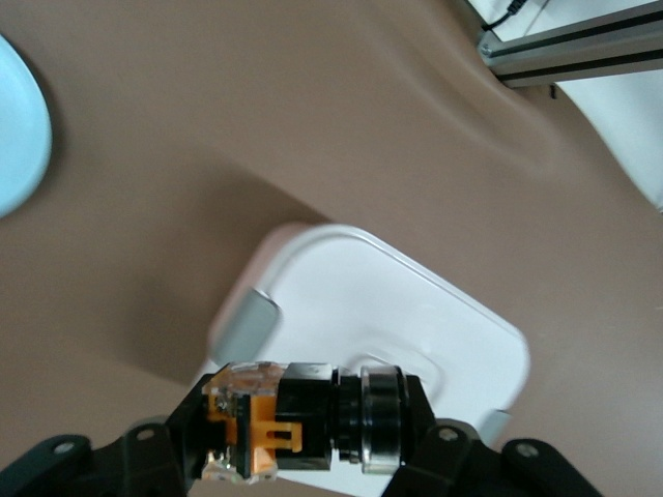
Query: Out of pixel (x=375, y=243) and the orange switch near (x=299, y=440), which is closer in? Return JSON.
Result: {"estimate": "orange switch near (x=299, y=440)"}
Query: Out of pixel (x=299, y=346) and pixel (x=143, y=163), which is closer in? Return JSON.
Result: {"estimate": "pixel (x=299, y=346)"}
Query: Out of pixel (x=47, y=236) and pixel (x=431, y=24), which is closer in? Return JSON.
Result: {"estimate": "pixel (x=47, y=236)"}
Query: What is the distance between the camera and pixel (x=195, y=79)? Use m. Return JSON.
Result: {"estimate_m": 0.392}
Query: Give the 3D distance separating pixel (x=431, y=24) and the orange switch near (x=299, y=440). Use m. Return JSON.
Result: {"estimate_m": 0.478}
